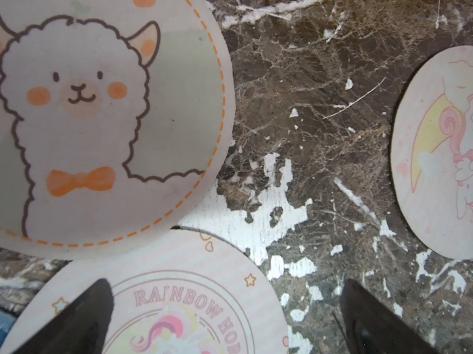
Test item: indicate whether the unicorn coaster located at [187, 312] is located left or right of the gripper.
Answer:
left
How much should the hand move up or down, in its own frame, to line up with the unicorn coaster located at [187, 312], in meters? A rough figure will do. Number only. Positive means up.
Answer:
-0.07
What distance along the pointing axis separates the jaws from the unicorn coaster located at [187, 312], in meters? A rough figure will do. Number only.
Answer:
0.03
